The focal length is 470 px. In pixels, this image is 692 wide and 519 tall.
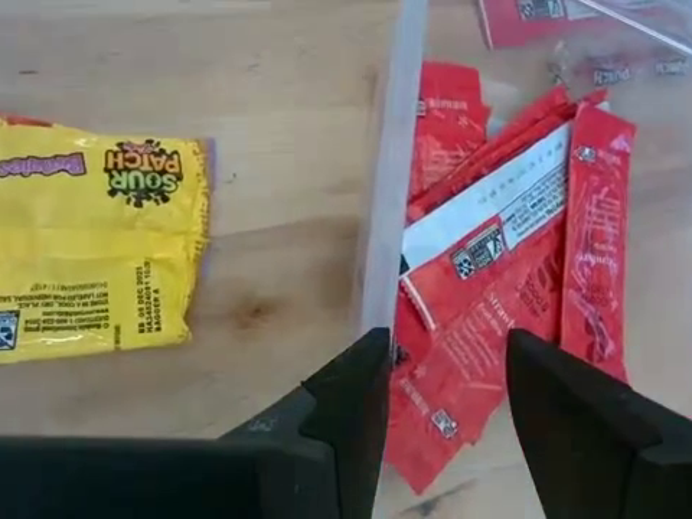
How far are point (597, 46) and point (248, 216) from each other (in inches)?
8.47

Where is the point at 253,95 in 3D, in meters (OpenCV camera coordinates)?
(-0.037, -0.065, 0.191)

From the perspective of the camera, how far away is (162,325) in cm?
16.7

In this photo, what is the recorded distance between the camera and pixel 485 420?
0.664 ft

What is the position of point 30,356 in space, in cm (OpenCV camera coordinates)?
(-9.7, 3.0, 15.3)

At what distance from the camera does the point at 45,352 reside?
155 mm

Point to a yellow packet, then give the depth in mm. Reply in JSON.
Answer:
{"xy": [69, 237], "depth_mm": 160}

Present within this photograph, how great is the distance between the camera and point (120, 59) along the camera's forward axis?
0.578 feet

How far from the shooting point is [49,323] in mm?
156

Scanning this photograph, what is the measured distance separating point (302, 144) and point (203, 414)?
0.114 meters

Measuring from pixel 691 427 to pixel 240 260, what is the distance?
0.524ft

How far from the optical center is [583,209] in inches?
8.75

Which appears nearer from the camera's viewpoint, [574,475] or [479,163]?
[574,475]

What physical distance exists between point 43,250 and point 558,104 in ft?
0.758

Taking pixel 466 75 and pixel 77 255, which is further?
pixel 466 75

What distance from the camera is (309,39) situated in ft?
0.654

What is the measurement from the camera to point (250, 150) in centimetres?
19.0
